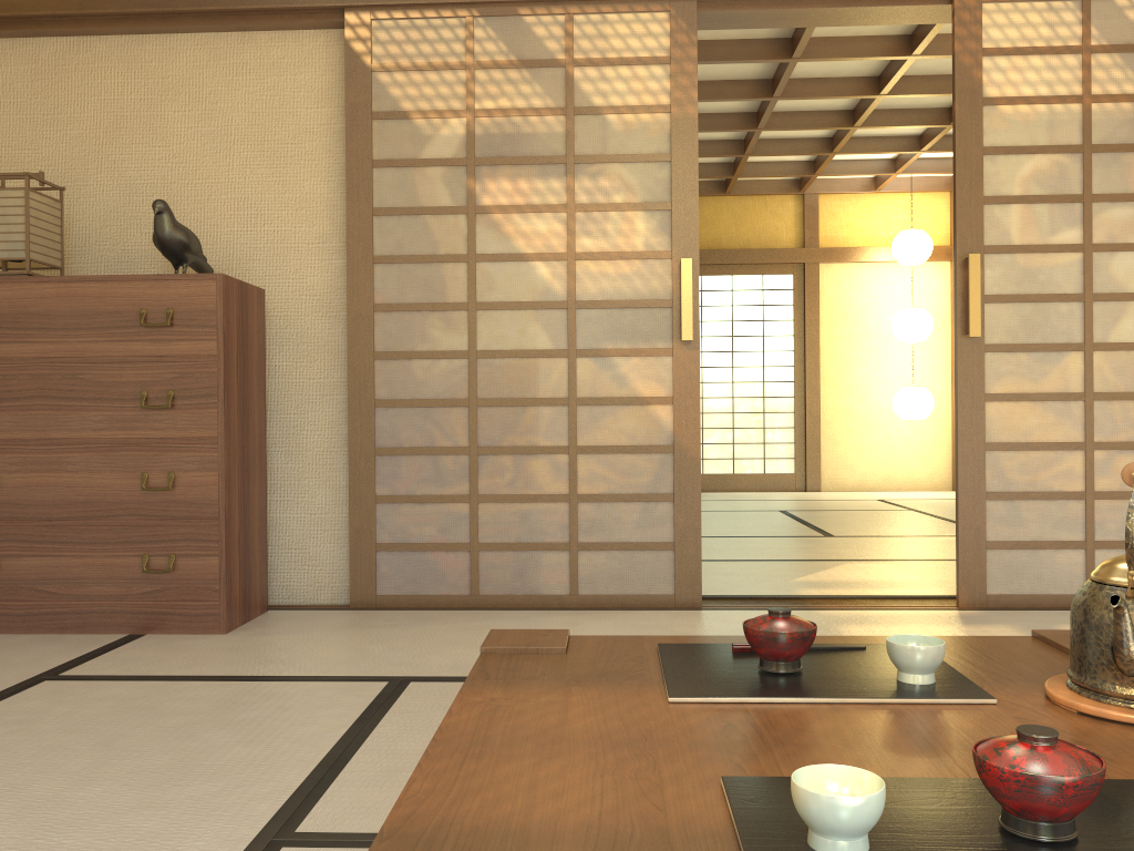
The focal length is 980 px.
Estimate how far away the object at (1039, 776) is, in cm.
81.2
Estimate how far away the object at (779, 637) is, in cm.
134.4
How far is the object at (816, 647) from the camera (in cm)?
145.8
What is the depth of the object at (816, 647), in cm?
147.1
